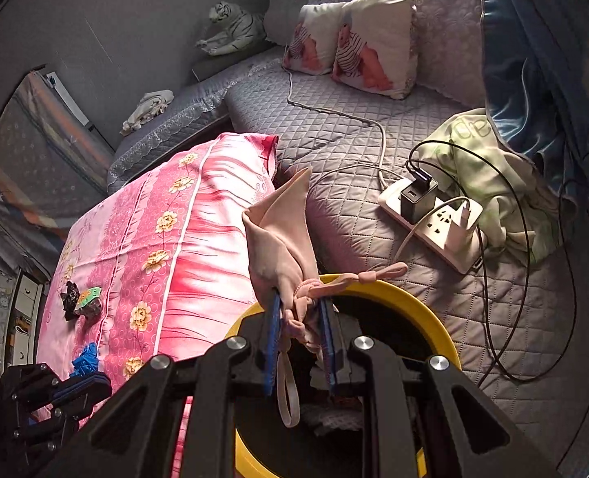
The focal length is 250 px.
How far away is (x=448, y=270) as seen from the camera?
0.322m

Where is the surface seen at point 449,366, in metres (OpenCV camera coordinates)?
(0.049, 0.042, 0.061)

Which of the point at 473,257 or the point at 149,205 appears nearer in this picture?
the point at 473,257

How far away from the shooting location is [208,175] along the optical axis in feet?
1.450

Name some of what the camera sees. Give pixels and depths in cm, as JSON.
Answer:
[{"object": "pink quilt", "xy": [169, 231], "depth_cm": 38.0}]

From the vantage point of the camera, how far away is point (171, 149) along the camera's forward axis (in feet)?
4.418

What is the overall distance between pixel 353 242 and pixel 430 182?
0.162 m

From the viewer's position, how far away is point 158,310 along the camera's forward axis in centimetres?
29.9

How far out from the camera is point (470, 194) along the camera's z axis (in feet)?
1.072

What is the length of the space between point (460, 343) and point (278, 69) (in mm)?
1418

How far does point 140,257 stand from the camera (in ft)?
1.208

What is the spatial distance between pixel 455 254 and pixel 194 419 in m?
0.372

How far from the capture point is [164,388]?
56 millimetres

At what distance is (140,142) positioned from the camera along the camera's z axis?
4.174ft

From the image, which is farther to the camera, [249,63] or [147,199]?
[249,63]

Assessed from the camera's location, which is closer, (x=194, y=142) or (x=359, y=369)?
(x=359, y=369)

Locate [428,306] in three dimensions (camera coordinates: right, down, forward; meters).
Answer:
(0.187, 0.096, 0.307)

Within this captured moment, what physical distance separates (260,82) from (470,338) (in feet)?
4.199
